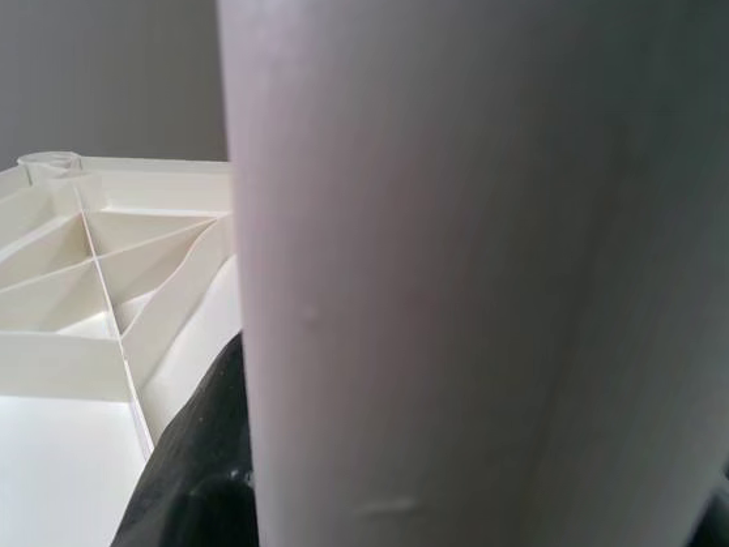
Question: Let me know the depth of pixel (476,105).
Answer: around 45 millimeters

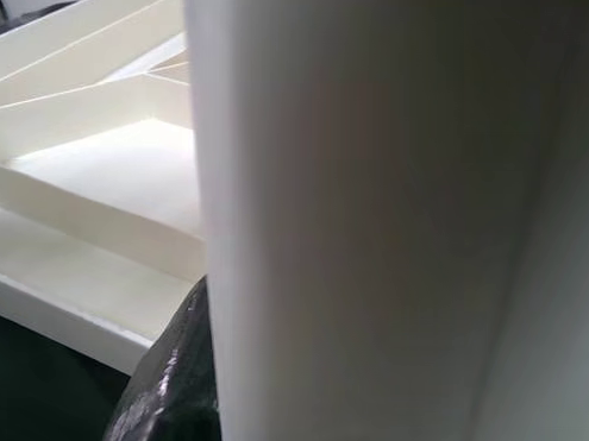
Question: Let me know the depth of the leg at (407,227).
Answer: around 47 millimeters

